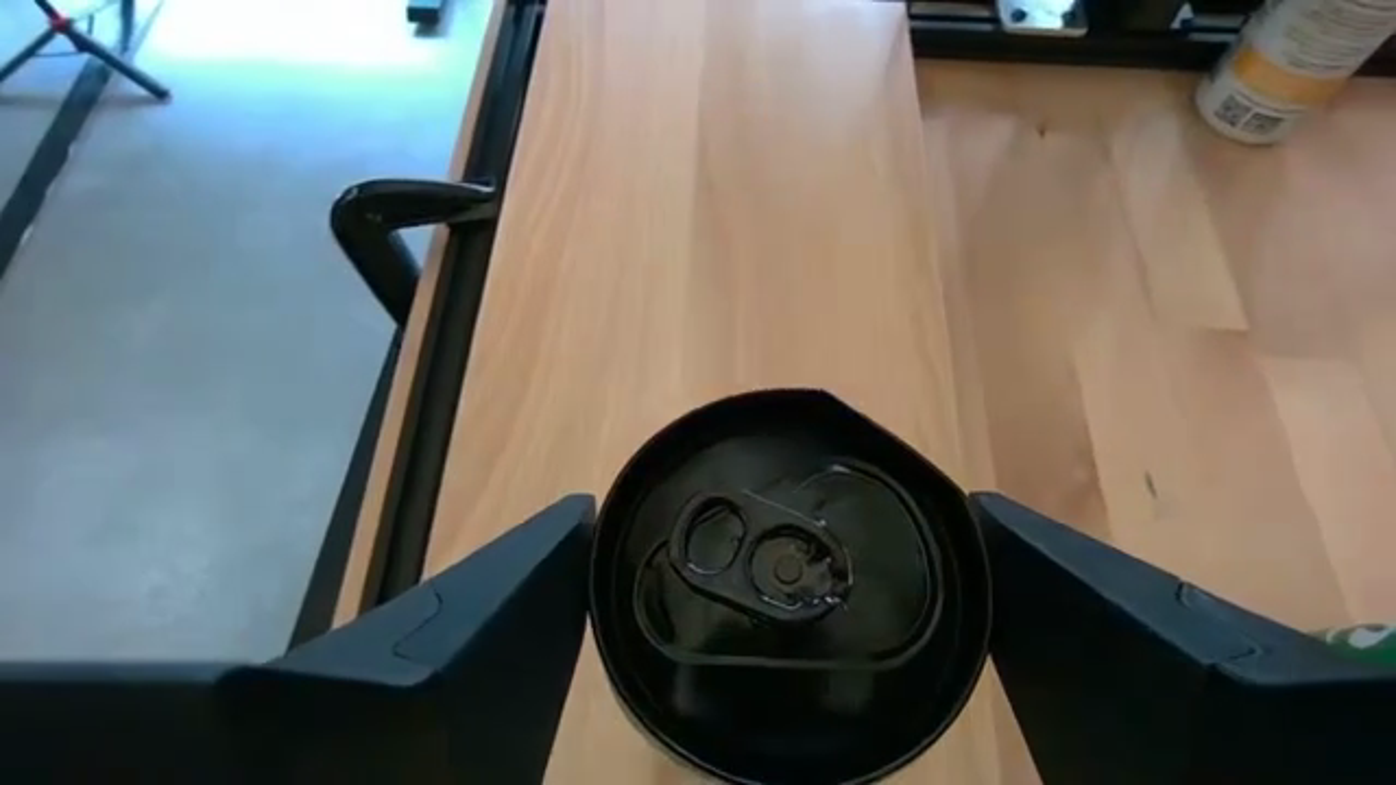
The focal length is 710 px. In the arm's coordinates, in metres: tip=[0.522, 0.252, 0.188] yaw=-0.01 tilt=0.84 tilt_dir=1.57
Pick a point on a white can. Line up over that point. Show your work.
White can: pixel (1312, 40)
Where the gripper would land: (769, 522)
Gap right in the image ≈ 0.296 m
Gap up in the image ≈ 0.293 m
Image right, in the arm's axes = (cos(yaw), sin(yaw)) = (cos(-0.01), sin(-0.01)) = (1.000, -0.010)
Image up, in the arm's axes = (-sin(yaw), cos(yaw)) = (0.010, 1.000)
Move = gap right × image right + gap up × image up = 0.296 × (1.000, -0.010) + 0.293 × (0.010, 1.000) = (0.299, 0.290) m
Goal = tip + move = (0.522, 0.252) + (0.299, 0.290) = (0.821, 0.542) m
Distance to move = √(0.299² + 0.290²) = 0.417 m
Lined up before the move (within 0.02 m)? 0.417 ≥ 0.02, so no
